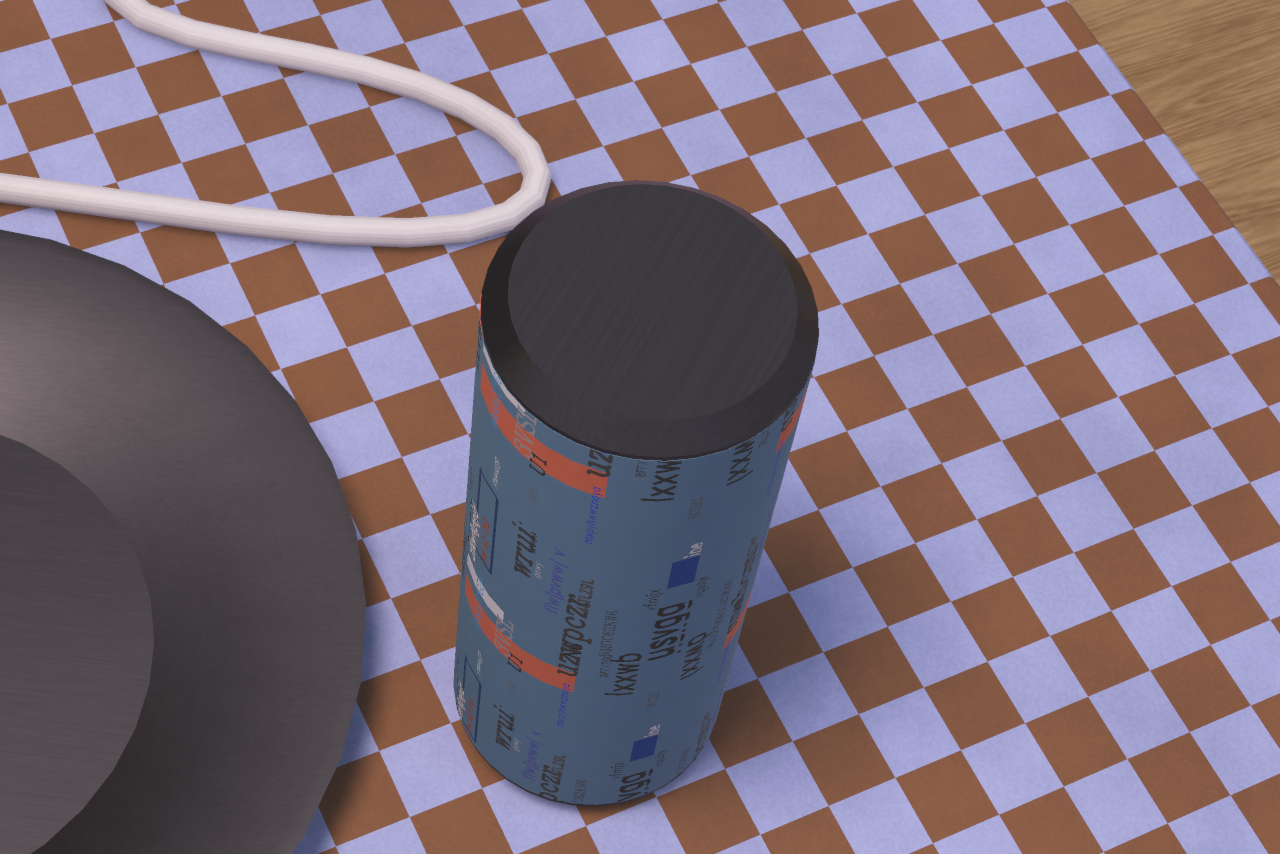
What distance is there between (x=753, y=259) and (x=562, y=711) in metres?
0.100

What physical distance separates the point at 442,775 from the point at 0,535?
10.2cm

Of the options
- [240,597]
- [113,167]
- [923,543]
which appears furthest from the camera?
[113,167]

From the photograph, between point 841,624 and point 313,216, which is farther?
point 313,216

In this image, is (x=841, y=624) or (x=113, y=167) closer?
(x=841, y=624)

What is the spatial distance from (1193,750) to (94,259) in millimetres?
249

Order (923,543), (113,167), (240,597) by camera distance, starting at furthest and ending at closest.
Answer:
1. (113,167)
2. (923,543)
3. (240,597)

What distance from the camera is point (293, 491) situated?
0.489m

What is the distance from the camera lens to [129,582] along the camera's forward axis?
486mm

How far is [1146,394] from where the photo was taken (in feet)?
1.776

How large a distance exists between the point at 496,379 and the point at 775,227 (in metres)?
0.196

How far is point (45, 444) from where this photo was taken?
501mm

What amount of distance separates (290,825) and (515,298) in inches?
5.03

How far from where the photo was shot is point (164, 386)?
1.648 ft

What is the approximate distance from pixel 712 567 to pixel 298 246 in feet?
0.582

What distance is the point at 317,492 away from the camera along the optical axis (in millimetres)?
488

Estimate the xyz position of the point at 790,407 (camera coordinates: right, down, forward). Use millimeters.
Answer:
(23, -3, 373)

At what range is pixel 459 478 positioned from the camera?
51.2 cm

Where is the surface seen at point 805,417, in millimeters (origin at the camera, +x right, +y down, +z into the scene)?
(36, -2, 529)

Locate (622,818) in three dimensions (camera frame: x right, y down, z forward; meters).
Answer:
(-0.003, 0.076, 0.473)

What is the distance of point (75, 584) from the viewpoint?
0.485 meters

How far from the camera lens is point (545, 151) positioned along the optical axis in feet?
1.846

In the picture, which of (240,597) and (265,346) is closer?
(240,597)
